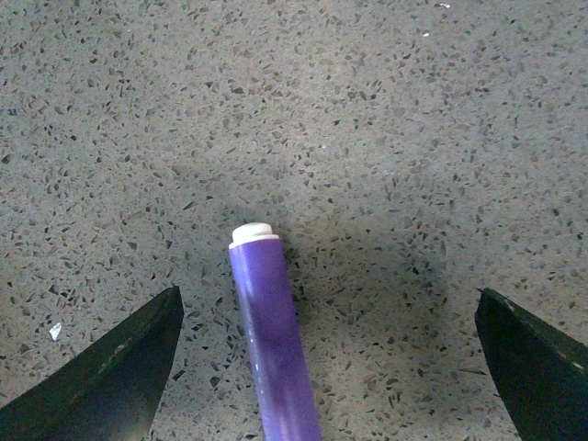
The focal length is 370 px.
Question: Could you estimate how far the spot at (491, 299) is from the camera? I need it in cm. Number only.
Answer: 9.7

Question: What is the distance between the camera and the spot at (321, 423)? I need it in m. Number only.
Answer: 0.108

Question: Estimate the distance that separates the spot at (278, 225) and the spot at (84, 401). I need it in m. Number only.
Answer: 0.071

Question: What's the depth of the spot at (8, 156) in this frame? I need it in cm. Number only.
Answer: 12.2

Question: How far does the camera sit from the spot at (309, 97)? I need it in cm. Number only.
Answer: 12.6

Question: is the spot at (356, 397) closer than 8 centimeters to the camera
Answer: no

